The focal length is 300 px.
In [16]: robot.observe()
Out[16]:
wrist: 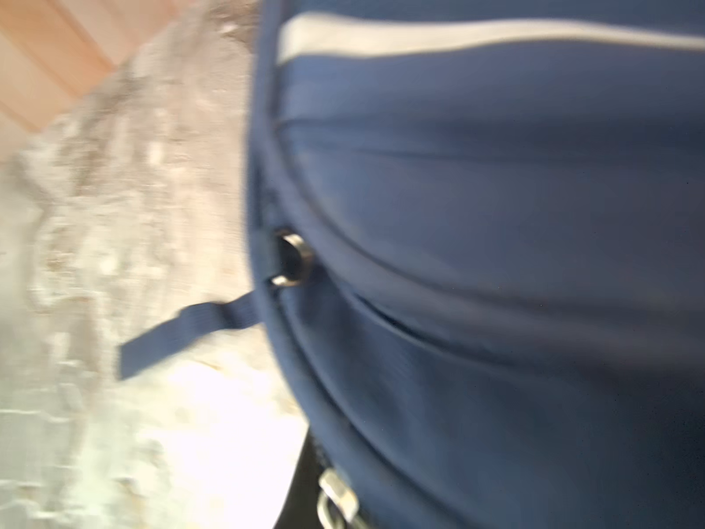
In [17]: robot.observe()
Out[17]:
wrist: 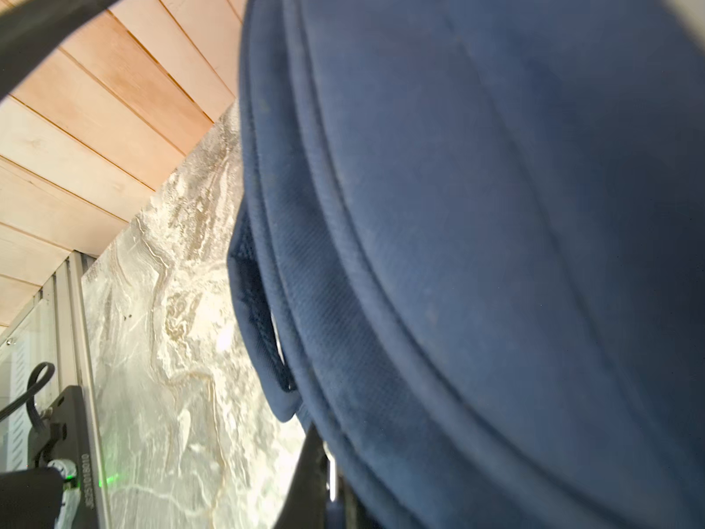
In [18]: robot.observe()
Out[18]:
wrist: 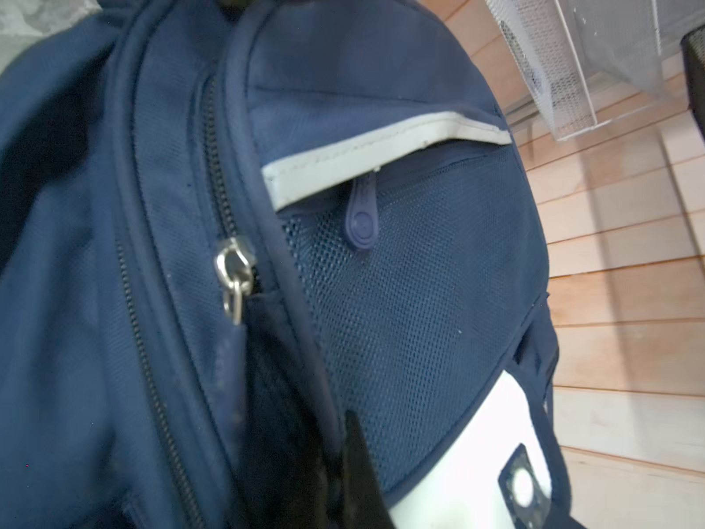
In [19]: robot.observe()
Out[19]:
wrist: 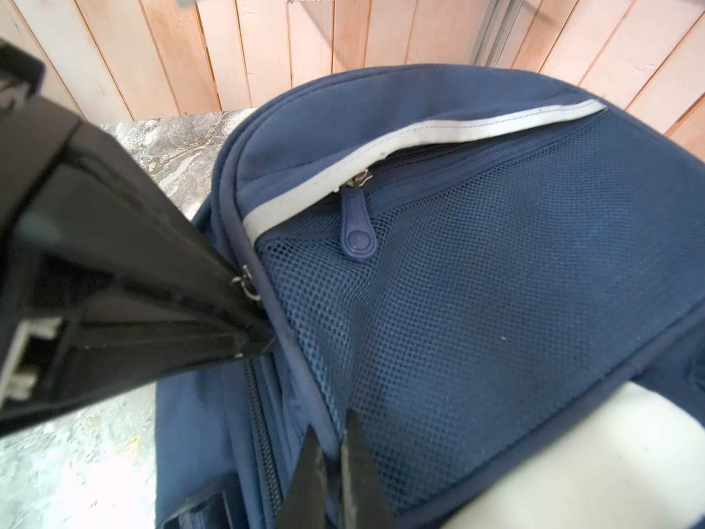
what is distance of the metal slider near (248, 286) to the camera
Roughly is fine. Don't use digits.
Nine centimetres

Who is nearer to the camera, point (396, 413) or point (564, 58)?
Point (396, 413)

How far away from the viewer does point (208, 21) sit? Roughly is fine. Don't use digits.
Thirty-eight centimetres

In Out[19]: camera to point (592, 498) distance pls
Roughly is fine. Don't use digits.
Ten centimetres

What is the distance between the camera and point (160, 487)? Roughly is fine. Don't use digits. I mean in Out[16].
Seventeen centimetres

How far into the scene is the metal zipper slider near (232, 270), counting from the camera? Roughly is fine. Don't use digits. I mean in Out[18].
Seven centimetres

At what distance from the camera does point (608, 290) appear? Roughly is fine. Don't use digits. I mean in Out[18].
Forty-one centimetres

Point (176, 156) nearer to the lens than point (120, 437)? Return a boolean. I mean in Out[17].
False

